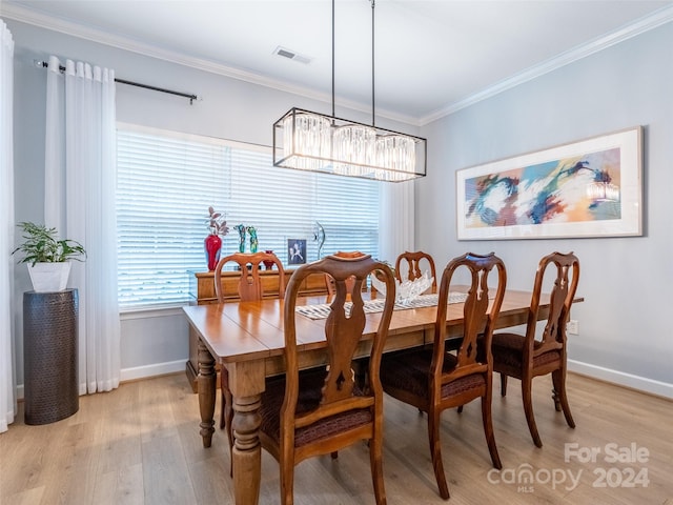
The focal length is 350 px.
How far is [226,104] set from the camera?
3.31 m

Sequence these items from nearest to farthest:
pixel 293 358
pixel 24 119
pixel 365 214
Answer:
pixel 293 358
pixel 24 119
pixel 365 214

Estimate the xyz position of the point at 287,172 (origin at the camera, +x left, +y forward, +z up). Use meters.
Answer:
(0.51, 3.67, 0.84)

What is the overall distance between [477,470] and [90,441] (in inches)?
83.5

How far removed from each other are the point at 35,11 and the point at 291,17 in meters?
1.81

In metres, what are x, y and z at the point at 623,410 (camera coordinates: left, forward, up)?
(-1.92, 2.37, -1.06)

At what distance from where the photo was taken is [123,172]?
292 centimetres

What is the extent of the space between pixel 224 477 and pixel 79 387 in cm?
159

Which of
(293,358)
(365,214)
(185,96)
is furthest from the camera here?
(365,214)

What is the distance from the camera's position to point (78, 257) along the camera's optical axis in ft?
8.58

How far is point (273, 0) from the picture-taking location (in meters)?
2.39

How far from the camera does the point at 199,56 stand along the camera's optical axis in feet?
10.1

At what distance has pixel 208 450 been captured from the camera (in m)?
1.92

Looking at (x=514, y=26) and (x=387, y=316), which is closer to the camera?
(x=387, y=316)

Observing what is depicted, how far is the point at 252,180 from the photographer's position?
3.50 meters

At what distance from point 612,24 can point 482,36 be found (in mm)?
951

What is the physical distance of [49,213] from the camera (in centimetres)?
252

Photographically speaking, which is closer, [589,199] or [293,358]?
[293,358]

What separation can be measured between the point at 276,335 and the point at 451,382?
882mm

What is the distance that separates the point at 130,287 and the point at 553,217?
3.72 meters

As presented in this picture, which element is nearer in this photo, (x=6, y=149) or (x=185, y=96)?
(x=6, y=149)

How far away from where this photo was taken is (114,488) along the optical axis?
63.8 inches

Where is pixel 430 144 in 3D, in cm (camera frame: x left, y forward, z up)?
(-119, 445, 136)
